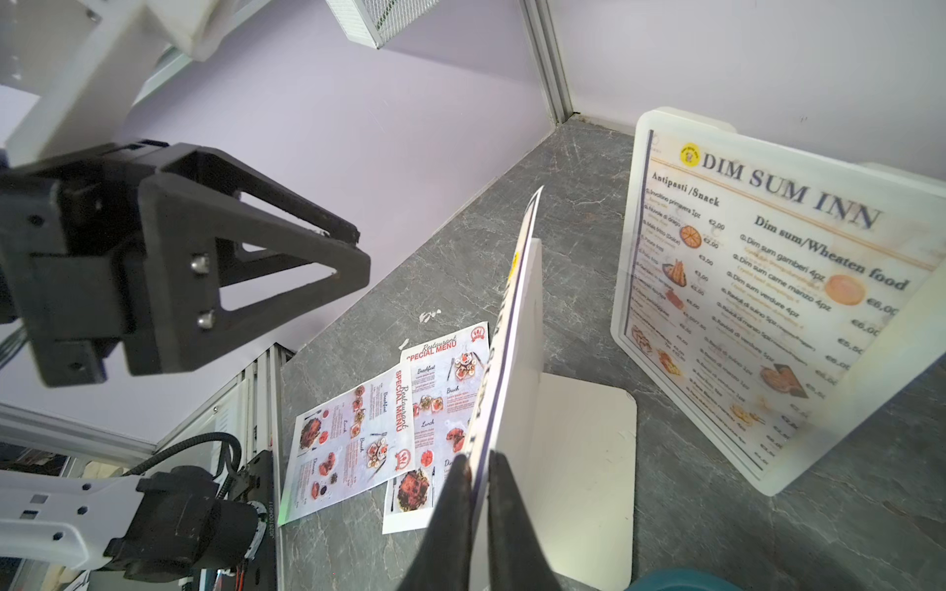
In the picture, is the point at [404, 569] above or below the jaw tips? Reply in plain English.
The point at [404, 569] appears below the jaw tips in the picture.
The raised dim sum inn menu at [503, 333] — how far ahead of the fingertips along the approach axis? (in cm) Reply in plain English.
Approx. 4.0 centimetres.
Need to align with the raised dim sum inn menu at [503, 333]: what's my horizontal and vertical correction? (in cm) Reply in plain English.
Just 1.0 centimetres right and 1.9 centimetres up.
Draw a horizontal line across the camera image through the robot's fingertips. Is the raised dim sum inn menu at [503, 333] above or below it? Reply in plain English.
The raised dim sum inn menu at [503, 333] appears above the robot's fingertips in the camera image.
